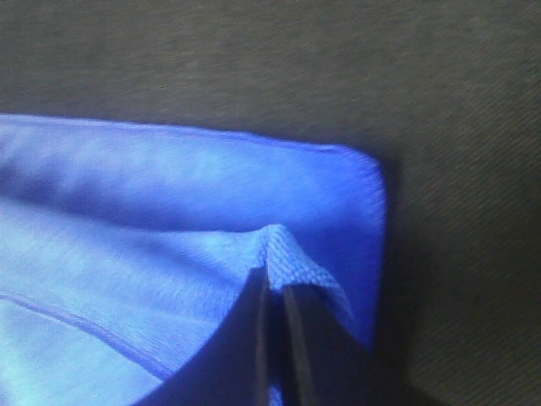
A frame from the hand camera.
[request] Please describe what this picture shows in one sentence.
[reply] A dark gripper at the bottom edge of the picture is at a folded piece of blue fabric, which lies on a dark, textured surface.
[request] Could you estimate how far the spot at pixel x=395, y=77 is from the camera (inches)? Answer in a sentence.
[reply] From the lens, the spot at pixel x=395, y=77 is about 7.1in away.
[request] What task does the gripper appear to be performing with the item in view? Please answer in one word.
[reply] Folding
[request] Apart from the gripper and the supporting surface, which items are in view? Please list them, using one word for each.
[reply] Cloth
